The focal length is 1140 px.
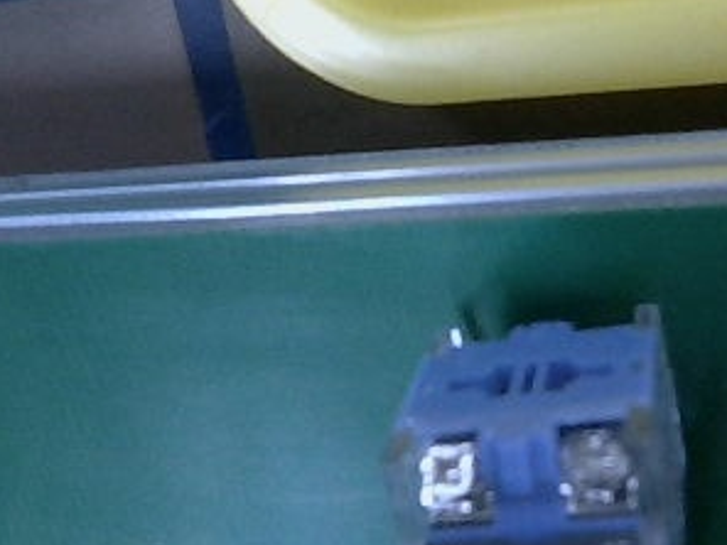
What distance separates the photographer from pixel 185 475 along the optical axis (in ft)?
0.589

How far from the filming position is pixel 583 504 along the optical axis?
0.398 ft

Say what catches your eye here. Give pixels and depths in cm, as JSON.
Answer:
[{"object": "grey-blue block", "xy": [541, 465], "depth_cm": 12.1}]

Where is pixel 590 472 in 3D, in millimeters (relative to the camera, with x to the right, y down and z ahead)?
(24, 21, 121)

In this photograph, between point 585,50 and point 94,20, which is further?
point 94,20

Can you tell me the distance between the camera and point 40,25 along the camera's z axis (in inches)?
9.53

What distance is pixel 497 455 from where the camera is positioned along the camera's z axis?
0.123 m

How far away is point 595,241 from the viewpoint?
0.462 ft

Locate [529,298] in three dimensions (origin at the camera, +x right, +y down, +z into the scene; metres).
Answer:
(0.022, 0.003, 0.148)

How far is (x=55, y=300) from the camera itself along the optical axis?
175 mm

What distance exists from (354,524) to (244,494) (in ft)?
0.058

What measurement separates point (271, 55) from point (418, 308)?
0.294ft

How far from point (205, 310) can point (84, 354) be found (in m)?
0.023

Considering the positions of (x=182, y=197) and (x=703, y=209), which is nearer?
(x=703, y=209)

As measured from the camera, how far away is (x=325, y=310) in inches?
6.26

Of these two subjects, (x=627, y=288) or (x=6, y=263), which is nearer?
(x=627, y=288)

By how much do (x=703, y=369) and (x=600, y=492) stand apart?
31 millimetres

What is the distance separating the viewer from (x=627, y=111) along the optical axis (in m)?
0.186
